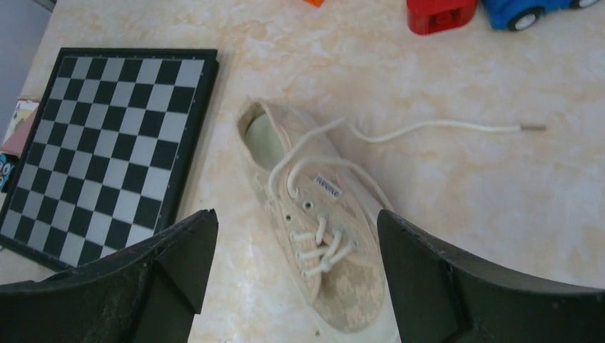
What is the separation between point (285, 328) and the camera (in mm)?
300

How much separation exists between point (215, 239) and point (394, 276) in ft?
0.276

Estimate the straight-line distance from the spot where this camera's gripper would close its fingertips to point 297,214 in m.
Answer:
0.099

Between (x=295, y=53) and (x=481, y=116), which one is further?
(x=295, y=53)

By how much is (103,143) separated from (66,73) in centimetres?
16.7

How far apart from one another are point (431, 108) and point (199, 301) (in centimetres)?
26.3

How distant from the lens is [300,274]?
0.256m

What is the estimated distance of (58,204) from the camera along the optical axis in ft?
1.376

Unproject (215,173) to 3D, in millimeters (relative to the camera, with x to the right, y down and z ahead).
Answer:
(-104, 0, 366)

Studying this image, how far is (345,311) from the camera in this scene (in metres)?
0.241

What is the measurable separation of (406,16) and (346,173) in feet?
0.625

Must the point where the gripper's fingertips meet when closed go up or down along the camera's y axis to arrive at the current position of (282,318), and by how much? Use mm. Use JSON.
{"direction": "down", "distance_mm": 122}

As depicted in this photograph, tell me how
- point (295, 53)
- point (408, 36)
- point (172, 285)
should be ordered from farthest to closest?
1. point (295, 53)
2. point (408, 36)
3. point (172, 285)

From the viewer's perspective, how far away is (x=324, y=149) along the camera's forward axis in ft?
0.878

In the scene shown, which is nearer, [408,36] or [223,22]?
[408,36]

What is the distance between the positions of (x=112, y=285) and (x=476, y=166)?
0.930ft

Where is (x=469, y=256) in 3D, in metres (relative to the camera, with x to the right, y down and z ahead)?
(0.050, 0.025, 0.091)

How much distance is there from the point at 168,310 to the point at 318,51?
1.046 ft

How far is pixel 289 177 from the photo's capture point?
0.785 feet

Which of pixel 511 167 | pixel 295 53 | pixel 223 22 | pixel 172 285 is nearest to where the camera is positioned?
pixel 172 285

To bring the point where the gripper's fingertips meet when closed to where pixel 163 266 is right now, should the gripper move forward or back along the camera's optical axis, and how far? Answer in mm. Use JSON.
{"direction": "back", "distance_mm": 56}

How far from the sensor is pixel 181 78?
38.8 centimetres

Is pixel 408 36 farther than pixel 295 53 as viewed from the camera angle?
No

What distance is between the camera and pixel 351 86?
0.328 m

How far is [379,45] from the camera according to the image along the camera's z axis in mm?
327

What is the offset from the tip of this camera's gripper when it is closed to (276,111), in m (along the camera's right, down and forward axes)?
(-0.019, -0.074, 0.121)

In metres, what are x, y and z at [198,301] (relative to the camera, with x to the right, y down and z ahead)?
(-0.043, 0.053, 0.126)
